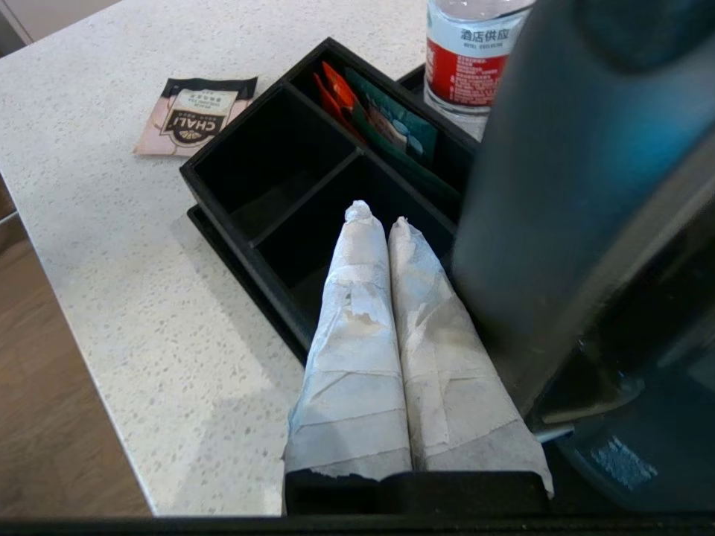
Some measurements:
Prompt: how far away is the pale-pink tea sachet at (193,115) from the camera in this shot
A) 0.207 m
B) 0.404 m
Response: B

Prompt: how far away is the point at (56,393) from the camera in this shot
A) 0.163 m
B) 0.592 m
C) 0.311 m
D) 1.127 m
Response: D

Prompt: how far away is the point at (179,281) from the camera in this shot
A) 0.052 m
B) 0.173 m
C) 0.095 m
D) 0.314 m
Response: D

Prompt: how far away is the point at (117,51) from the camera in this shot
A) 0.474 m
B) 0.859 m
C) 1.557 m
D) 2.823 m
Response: A

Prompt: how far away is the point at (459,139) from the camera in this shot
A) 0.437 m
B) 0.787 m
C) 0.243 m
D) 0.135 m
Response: C

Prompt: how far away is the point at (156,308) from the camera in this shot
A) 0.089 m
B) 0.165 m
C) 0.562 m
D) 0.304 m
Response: D

